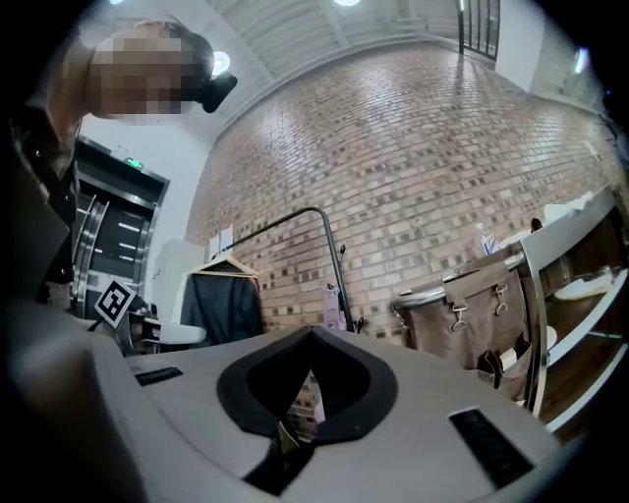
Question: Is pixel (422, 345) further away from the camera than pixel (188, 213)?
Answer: No.

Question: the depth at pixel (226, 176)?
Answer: Approximately 73.4 in.

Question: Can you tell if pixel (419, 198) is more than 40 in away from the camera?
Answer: No.

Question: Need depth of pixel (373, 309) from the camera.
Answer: Maybe 27.3 in.

